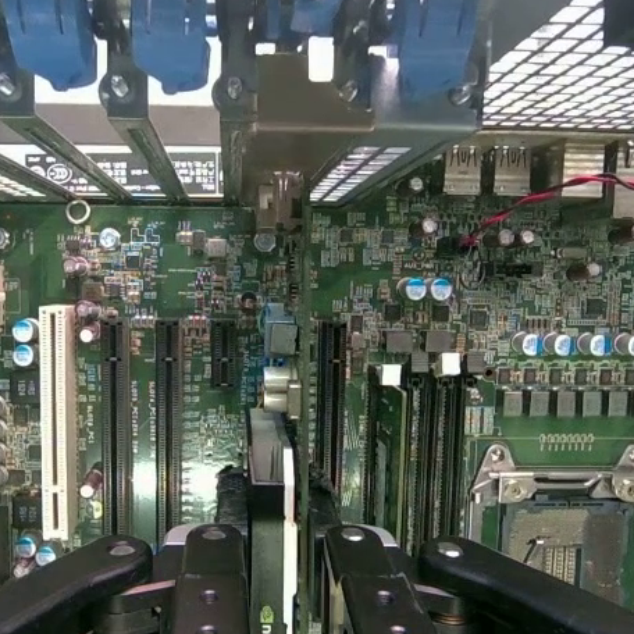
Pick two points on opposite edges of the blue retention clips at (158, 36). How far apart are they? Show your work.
True size ≈ 1.2 cm
Endpoints: (131, 36), (206, 36)
Size in the image = 206 − 131 = 75 px
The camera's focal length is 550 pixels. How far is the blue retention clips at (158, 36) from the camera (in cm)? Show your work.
Depth = focal length × true size ÷ size in the image = 550 × 1.2 ÷ 75 = 8.8 cm
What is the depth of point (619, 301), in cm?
21.1
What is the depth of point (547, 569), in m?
0.22
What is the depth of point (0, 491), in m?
0.21
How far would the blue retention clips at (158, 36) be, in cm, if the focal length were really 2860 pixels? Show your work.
Depth = focal length × true size ÷ size in the image = 2860 × 1.2 ÷ 75 = 45.8 cm
